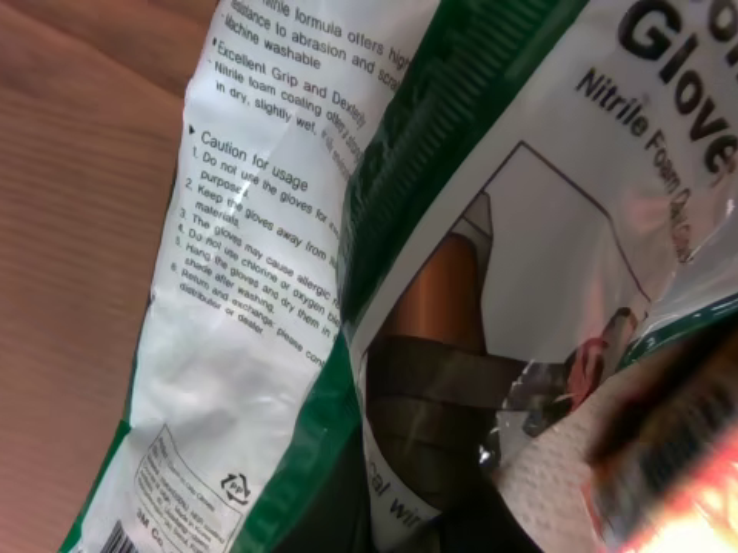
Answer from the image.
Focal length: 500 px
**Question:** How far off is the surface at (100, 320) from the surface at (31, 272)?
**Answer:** 0.9 inches

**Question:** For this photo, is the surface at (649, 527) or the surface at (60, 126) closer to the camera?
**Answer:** the surface at (649, 527)

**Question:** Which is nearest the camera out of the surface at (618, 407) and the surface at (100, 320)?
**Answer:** the surface at (618, 407)

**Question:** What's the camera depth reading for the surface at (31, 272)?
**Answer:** 5.7 inches

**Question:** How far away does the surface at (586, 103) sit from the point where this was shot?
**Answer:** 2.9 inches

